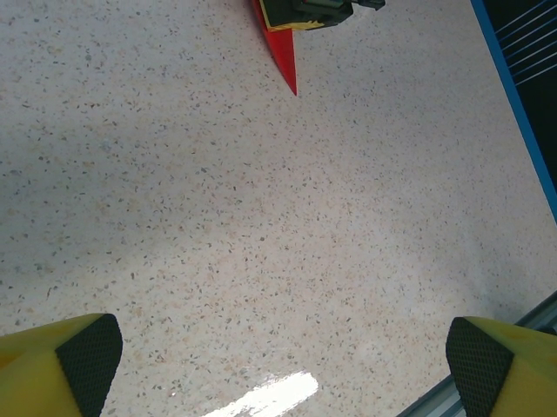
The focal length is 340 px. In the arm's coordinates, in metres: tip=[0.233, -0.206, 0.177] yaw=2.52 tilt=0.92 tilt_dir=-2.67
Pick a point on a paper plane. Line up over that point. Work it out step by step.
Paper plane: at (283, 52)
Going straight down, the gripper lands at: (158, 321)
Error right in the image ≈ 0.088 m
Error up in the image ≈ 0.254 m
Image right, in the arm's axes = (cos(yaw), sin(yaw)) = (cos(2.52), sin(2.52)) = (-0.813, 0.582)
Image up, in the arm's axes = (-sin(yaw), cos(yaw)) = (-0.582, -0.813)
Move = error right × image right + error up × image up = 0.088 × (-0.813, 0.582) + 0.254 × (-0.582, -0.813) = (-0.219, -0.155) m
Goal = tip + move = (0.233, -0.206) + (-0.219, -0.155) = (0.014, -0.361) m
Length of the move = √((-0.219)² + (-0.155)²) = 0.268 m
Lined up already (within 0.02 m)? 0.268 ≥ 0.02, so no
